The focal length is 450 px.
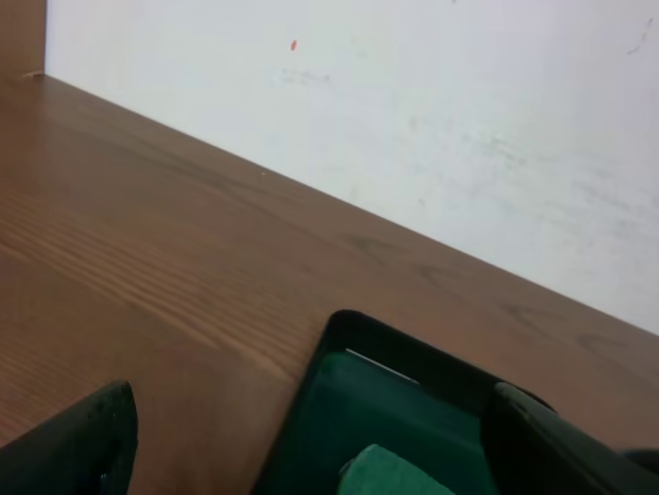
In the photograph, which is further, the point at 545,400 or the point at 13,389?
the point at 545,400

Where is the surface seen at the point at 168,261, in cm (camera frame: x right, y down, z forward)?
(-14.3, 1.3, 39.0)

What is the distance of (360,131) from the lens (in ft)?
1.93

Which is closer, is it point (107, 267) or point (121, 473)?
point (121, 473)

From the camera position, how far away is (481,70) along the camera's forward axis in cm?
52.8

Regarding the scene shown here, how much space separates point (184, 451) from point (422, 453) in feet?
0.53

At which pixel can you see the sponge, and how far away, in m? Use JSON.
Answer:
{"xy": [397, 473], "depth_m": 0.252}

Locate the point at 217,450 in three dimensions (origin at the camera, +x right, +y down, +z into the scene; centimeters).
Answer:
(-6.7, 12.1, 26.2)

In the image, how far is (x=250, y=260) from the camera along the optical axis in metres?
0.44

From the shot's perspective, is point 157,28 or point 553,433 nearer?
point 553,433

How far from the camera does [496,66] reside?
0.52 metres

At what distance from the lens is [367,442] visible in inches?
11.94

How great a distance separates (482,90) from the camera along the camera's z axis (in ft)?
1.76

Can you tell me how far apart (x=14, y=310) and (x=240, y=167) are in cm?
36.8

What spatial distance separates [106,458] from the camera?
0.264 feet

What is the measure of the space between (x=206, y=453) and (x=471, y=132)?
470 mm

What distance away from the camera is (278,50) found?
1.863ft

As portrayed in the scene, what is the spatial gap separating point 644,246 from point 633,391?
0.19 metres
